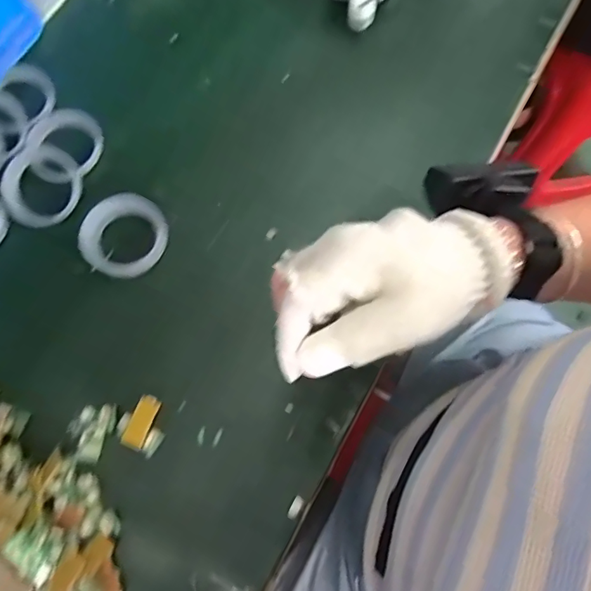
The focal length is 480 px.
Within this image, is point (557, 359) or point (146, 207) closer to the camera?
point (557, 359)

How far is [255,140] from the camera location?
1.485 ft

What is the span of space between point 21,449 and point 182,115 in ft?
0.998

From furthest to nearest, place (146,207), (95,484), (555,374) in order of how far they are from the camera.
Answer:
1. (146,207)
2. (95,484)
3. (555,374)

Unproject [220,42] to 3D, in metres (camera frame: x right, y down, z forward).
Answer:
(-0.069, -0.231, 0.434)

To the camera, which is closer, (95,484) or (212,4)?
(95,484)

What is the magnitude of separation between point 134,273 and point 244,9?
0.882ft

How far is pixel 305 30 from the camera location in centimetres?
43.6

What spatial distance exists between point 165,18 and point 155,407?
35.2 cm

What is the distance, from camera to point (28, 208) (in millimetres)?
384

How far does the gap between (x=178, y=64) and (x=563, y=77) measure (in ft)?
2.379

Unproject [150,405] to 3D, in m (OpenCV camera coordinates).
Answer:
(-0.104, 0.079, 0.342)

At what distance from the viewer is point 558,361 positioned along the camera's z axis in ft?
0.804

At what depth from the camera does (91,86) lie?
427 millimetres

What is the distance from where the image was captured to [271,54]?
1.437 feet

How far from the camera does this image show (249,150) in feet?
1.487

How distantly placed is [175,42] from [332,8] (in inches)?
5.78

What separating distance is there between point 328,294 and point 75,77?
0.335 m

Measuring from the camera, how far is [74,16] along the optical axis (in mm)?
426

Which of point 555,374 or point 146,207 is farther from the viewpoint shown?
point 146,207

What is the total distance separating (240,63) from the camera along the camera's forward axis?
0.435 metres

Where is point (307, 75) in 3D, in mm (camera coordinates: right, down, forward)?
(11, -206, 446)

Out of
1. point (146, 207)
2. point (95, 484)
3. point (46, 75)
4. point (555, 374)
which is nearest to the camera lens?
point (555, 374)
